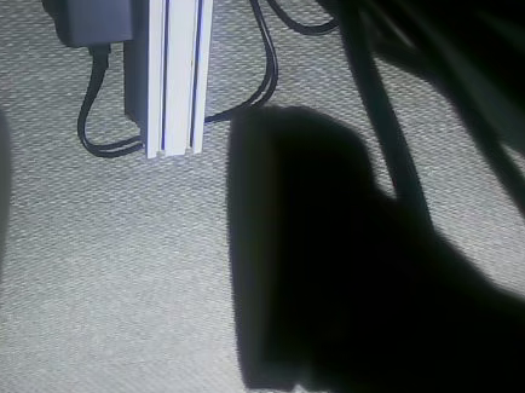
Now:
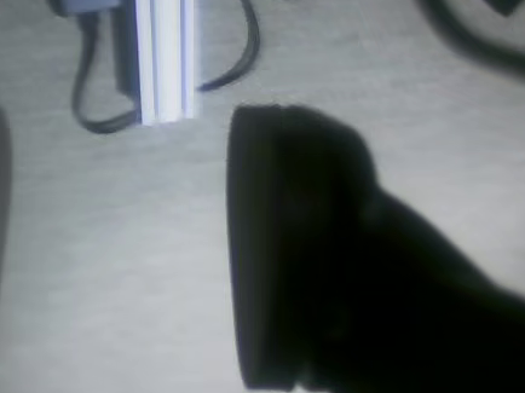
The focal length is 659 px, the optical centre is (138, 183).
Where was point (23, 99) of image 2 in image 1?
[27, 119]
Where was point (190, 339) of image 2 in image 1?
[179, 349]
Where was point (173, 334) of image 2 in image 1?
[162, 343]
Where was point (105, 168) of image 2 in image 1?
[106, 189]
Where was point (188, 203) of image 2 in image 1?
[187, 225]
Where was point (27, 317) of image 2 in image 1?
[18, 320]
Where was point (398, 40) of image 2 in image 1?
[419, 82]
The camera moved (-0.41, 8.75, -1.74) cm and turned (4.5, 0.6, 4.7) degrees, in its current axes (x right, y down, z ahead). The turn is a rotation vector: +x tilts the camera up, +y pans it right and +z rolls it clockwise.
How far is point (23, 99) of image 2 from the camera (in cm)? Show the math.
Same point in image 1: (27, 119)
Lens distortion: small
Without the rotation = (27, 119) rotated by (-4.5, -0.6, -4.7) degrees = (18, 180)
Shift in y = 180 − 99 = 81 px
Pixels from centre = 180 − 183 = -3 px
Depth = (focal length × move down − pixels from centre × move ahead) ÷ shift = (659 × 8.75 − (-3) × (-1.74)) ÷ 81 = (5766.25 − 5.22) ÷ 81 = 5761.03 ÷ 81 = 71.1 cm
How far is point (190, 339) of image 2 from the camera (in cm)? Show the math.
Same point in image 1: (179, 349)
Lens distortion: small
Without the rotation = (179, 349) rotated by (-4.5, -0.6, -4.7) degrees = (189, 401)
Shift in y = 401 − 339 = 62 px
Pixels from centre = 401 − 183 = 218 px
Depth = (focal length × move down − pixels from centre × move ahead) ÷ shift = (659 × 8.75 − 218 × (-1.74)) ÷ 62 = (5766.25 − (-379.32)) ÷ 62 = 6145.57 ÷ 62 = 99.1 cm
